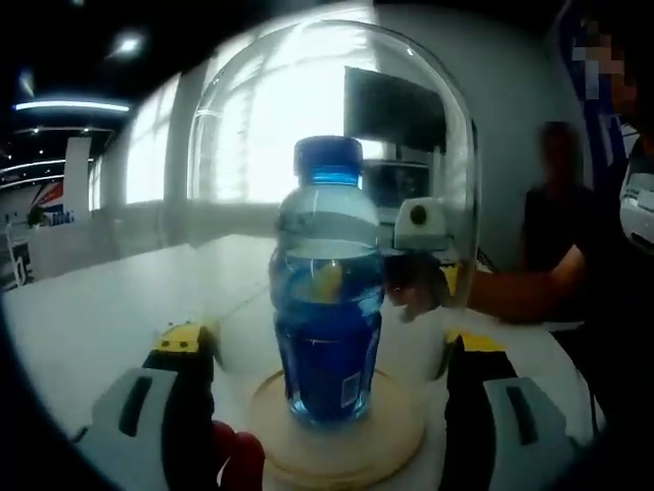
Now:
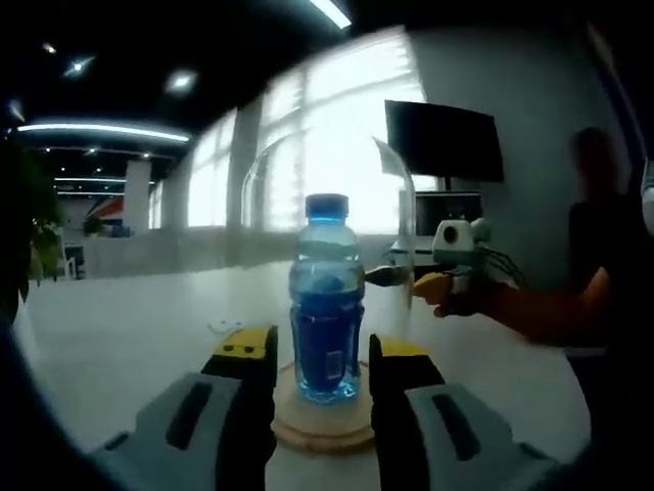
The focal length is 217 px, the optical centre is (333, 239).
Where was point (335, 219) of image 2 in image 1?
[346, 178]
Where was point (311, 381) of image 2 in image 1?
[315, 412]
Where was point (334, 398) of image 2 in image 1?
[342, 422]
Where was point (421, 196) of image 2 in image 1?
[374, 165]
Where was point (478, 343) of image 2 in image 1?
[461, 321]
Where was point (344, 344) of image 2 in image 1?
[361, 363]
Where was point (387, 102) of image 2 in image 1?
[347, 67]
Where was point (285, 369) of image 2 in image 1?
[263, 387]
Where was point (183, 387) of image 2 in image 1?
on the gripper
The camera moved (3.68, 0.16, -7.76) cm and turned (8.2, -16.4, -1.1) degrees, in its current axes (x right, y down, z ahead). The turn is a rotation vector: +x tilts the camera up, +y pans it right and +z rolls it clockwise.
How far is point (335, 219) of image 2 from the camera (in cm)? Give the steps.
In image 1: (346, 178)
Lens distortion: small
Corrected for the turn = (346, 178) rotated by (-8.2, 16.4, 1.1) degrees = (411, 209)
Disparity in x = 411 - 335 = 76 px
Pixels from centre = 411 - 333 = 78 px
Depth = (focal length * move right - pixels from centre * move ahead) / disparity = (217 * 3.68 - 78 * (-7.76)) / 76 = (798.56 - (-605.28)) / 76 = 1403.84 / 76 = 18.5 cm
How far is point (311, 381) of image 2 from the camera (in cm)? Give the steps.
In image 1: (315, 412)
Lens distortion: too large to triangulate
Depth by eye: about 17.5 cm
